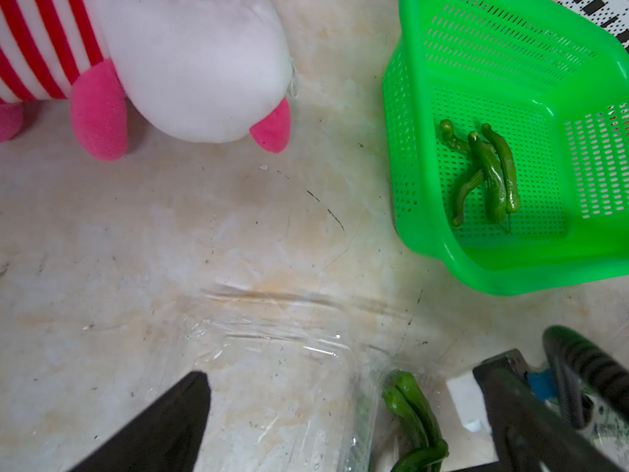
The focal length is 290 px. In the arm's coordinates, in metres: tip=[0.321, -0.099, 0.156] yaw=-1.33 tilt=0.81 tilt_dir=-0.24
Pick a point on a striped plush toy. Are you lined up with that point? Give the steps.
Striped plush toy: pixel (195, 57)
Going straight down, the gripper lands at: (262, 335)
Offset right in the image ≈ -0.061 m
Offset up in the image ≈ 0.150 m
Image right, in the arm's axes = (cos(yaw), sin(yaw)) = (cos(-1.33), sin(-1.33)) = (0.238, -0.971)
Image up, in the arm's axes = (-sin(yaw), cos(yaw)) = (0.971, 0.238)
Move = offset right × image right + offset up × image up = -0.061 × (0.238, -0.971) + 0.150 × (0.971, 0.238) = (0.131, 0.095) m
Target = tip + move = (0.321, -0.099) + (0.131, 0.095) = (0.452, -0.004) m
Distance to move = √(0.131² + 0.095²) = 0.162 m
Lined up (within 0.02 m)? 0.162 ≥ 0.02, so no
